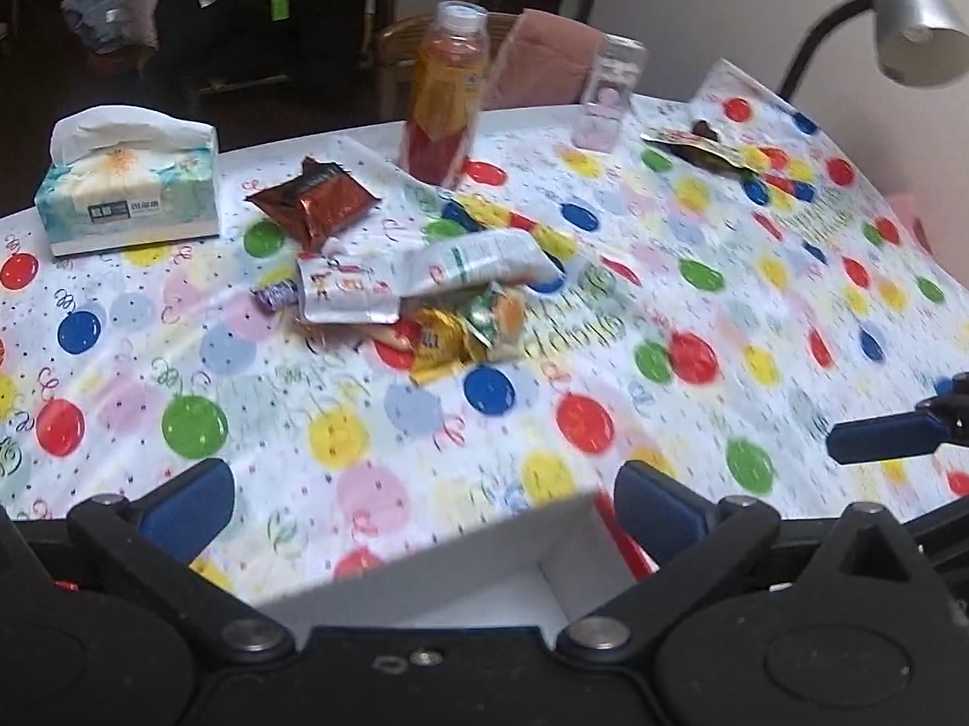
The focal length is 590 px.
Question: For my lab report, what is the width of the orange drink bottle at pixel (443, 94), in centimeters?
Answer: Close to 6.4 centimeters.

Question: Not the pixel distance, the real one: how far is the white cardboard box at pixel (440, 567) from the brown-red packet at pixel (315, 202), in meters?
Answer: About 0.318 meters.

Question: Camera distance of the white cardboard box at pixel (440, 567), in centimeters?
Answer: The depth is 25.8 centimeters.

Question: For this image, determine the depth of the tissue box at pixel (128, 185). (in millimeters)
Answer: 420 millimeters from the camera.

